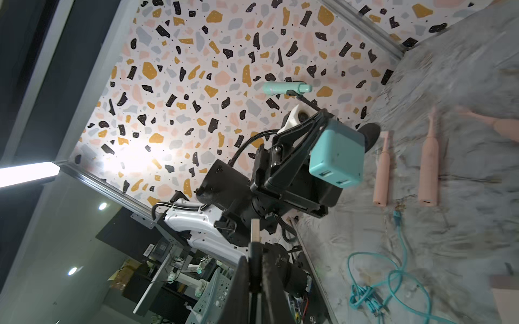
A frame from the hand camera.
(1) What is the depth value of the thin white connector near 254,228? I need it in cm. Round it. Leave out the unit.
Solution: 10
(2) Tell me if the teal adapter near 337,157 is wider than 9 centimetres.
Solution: No.
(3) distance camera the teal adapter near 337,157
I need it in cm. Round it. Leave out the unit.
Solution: 15
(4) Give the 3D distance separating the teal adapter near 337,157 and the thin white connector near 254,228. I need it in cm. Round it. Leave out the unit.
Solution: 9
